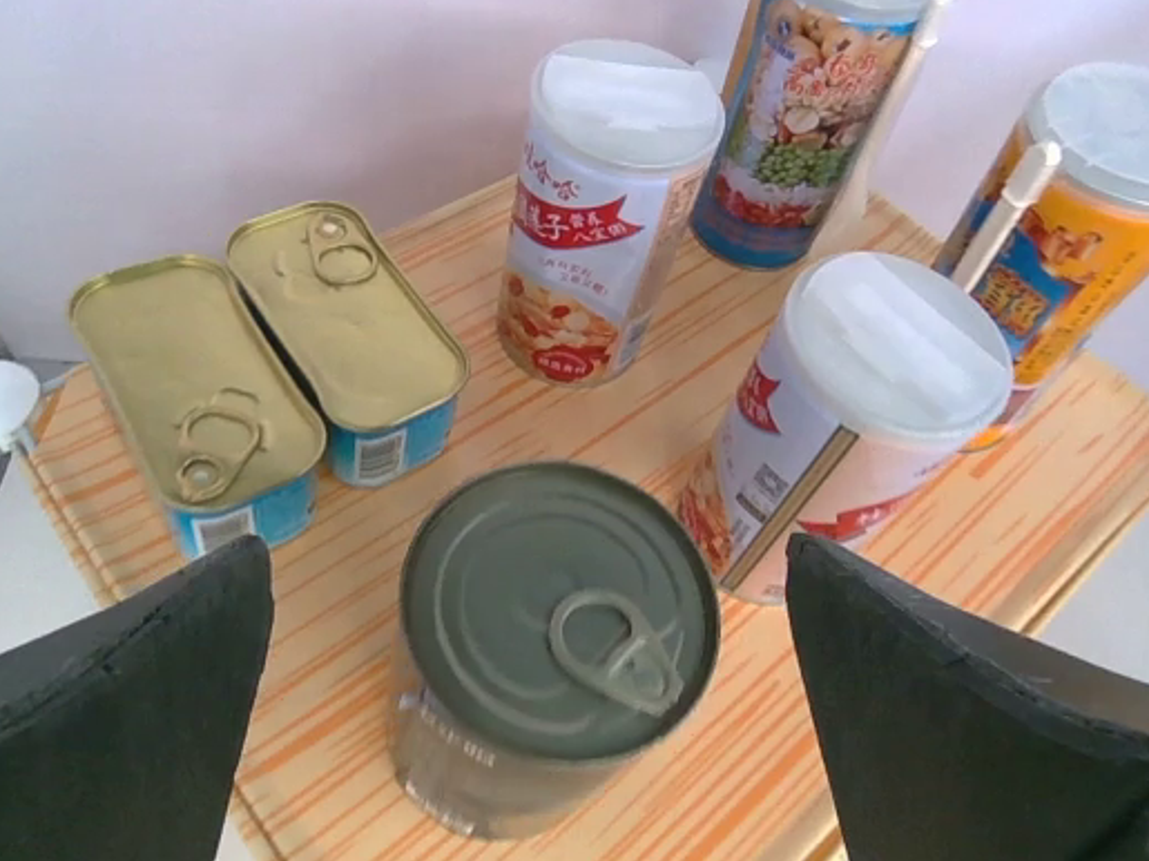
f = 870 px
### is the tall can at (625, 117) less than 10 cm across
yes

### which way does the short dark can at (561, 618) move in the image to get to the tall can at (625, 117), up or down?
up

